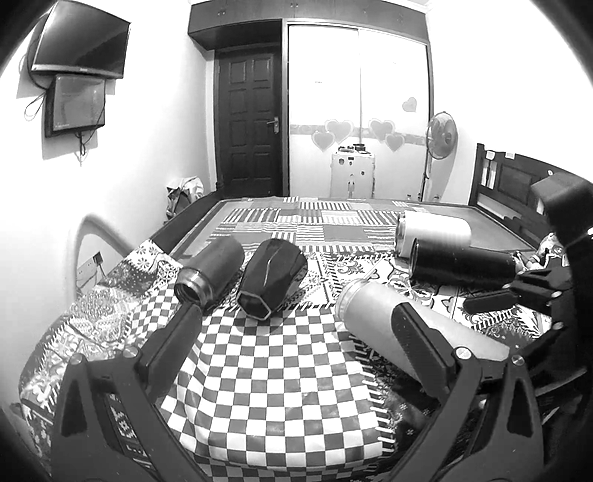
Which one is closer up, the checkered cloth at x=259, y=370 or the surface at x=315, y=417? surface at x=315, y=417
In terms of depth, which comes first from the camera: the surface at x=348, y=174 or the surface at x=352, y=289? surface at x=352, y=289
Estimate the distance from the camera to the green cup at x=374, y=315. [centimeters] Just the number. 18.5
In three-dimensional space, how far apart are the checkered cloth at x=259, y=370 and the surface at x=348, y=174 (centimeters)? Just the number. 178.3
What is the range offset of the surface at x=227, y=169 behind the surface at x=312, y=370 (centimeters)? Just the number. 254.3
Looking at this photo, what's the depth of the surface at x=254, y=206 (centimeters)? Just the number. 127.8
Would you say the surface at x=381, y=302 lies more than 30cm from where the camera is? No.
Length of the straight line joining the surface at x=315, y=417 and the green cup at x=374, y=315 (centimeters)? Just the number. 10.2
